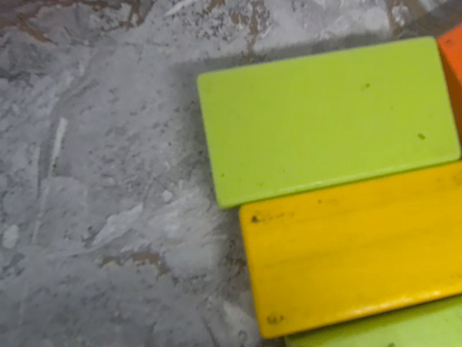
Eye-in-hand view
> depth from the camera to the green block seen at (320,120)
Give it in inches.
Estimated at 3 inches.
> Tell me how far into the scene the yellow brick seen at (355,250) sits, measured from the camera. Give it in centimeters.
That's 9 centimeters.
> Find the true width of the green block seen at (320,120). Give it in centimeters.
Probably around 3 centimeters.
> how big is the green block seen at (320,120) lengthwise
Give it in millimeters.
I'd say 57 millimeters.
